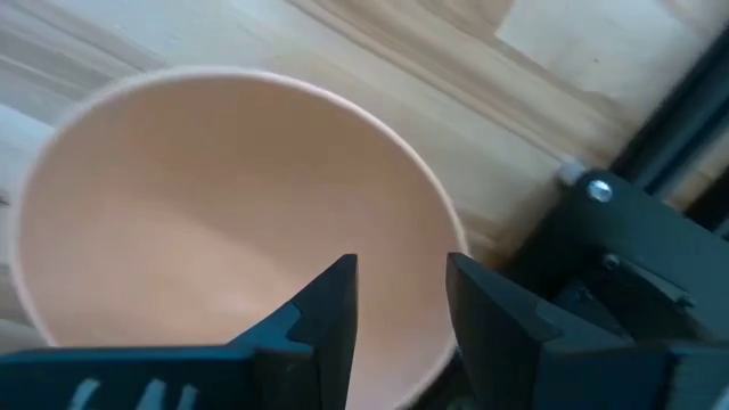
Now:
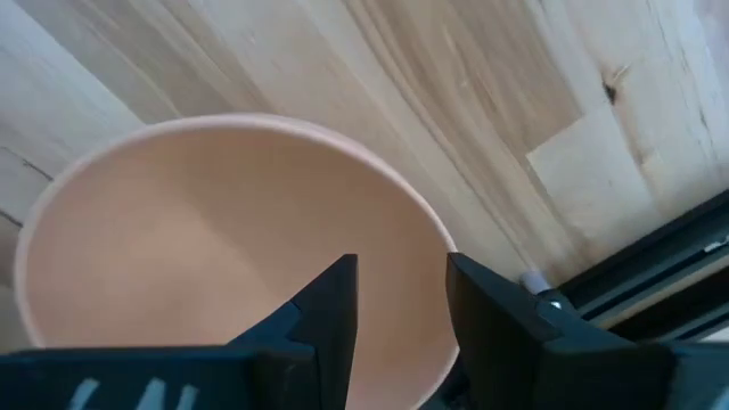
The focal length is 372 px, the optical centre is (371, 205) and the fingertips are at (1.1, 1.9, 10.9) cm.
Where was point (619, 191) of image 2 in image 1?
[627, 27]
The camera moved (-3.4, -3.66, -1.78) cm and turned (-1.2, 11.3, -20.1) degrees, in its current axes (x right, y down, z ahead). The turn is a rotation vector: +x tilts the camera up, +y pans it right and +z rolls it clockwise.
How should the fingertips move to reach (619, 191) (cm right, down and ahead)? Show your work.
In image 1: (627, 27)
Lens distortion: small
With the camera's turn undone = (627, 27) rotated by (1.2, -11.3, 20.1) degrees = (573, 115)
Parallax in y = 115 - 191 = -76 px
Pixels from centre = 115 - 205 = -90 px
Depth = (focal length * move down - pixels from centre * move ahead) / parallax = (372 * (-3.66) - (-90) * (-1.78)) / (-76) = (-1361.52 - 160.2) / (-76) = -1521.72 / (-76) = 20.0 cm
Right of the camera = (x - centre x) * depth / focal length = (619 - 371) * 20.0 / 372 = 13.3 cm
Down from the camera = (y - centre y) * depth / focal length = (191 - 205) * 20.0 / 372 = -0.8 cm
Offset = (right, down, depth) - fingertips = (13.3, -0.8, 20.0) - (1.1, 1.9, 10.9) = (12.2, -2.7, 9.1) cm
Is that point where the fingertips would close? no
